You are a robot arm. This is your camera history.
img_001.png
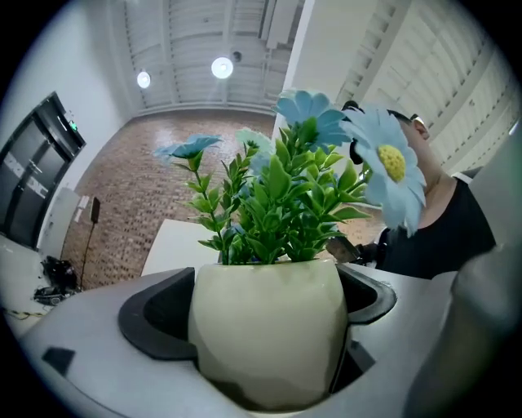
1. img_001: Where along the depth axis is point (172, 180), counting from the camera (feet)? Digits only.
5.9
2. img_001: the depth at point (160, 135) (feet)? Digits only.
7.5
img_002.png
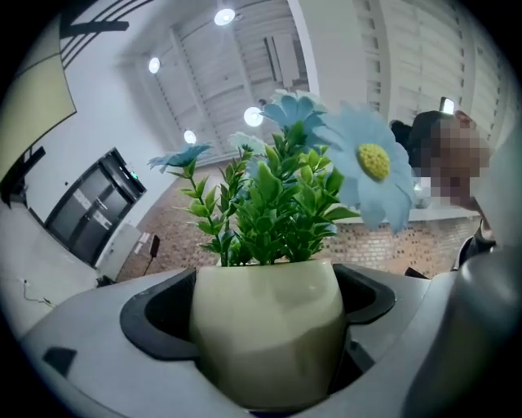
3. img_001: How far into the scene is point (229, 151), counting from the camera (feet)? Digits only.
7.5
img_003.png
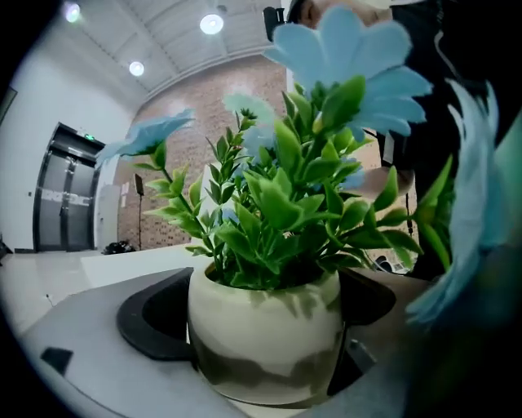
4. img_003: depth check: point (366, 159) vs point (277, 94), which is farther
point (277, 94)
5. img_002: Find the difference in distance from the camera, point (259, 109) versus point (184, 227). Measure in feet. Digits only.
1.2
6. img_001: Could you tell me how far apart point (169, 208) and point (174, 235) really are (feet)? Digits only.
1.5
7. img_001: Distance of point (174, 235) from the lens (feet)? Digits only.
4.5
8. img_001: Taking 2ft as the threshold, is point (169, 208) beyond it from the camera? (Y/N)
Y
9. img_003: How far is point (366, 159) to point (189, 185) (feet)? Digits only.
9.2
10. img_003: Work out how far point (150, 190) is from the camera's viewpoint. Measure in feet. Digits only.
6.4
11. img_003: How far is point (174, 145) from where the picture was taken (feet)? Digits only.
6.5
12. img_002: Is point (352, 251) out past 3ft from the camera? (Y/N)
Y
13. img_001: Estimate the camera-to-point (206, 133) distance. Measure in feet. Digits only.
8.2
